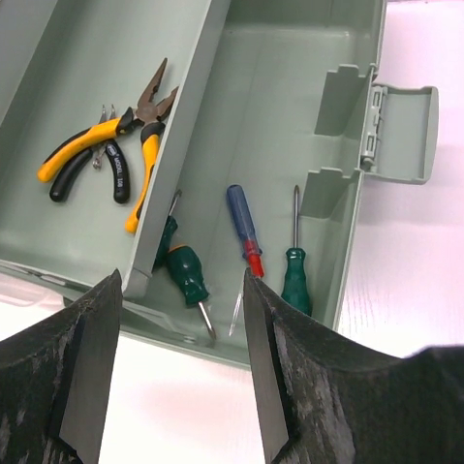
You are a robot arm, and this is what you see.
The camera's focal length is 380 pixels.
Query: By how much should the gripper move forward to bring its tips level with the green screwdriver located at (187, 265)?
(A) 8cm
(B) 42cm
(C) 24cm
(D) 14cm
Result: D
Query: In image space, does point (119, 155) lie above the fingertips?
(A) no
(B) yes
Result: B
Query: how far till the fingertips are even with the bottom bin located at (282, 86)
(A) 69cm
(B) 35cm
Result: B
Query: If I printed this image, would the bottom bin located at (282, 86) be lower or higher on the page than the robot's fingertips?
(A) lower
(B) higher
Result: B
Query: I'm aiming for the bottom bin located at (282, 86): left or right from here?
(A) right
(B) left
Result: A
